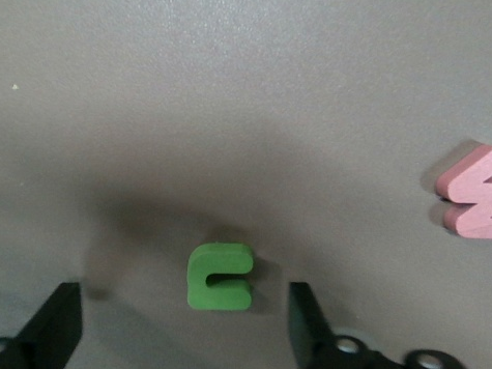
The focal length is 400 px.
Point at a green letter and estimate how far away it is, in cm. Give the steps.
Pixel: (220, 276)
Edges: (220, 243), (220, 310)
Size in pixels = 310 - 243 = 67 px
True size ≈ 2.5 cm
Distance = focal length × true size / size in pixels = 400 × 2.5 / 67 = 14.9 cm
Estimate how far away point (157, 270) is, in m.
0.154
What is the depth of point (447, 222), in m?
0.151
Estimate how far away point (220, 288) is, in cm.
14.7
